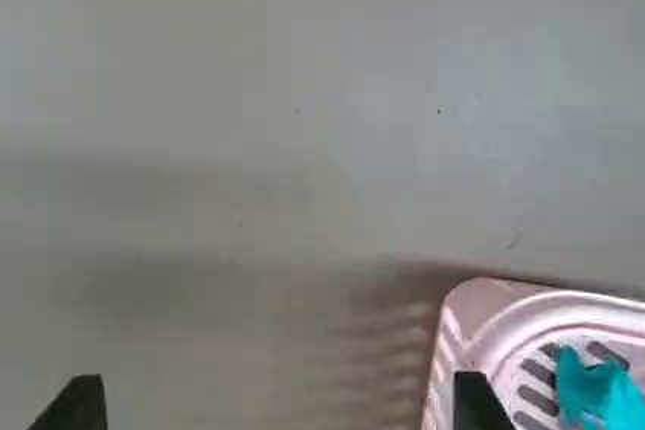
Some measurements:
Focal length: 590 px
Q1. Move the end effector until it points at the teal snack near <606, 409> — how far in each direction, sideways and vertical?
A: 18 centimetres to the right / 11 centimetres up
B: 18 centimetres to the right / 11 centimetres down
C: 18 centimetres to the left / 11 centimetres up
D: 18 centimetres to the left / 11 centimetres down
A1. B

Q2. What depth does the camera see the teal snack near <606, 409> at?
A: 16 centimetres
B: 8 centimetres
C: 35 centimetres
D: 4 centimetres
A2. C

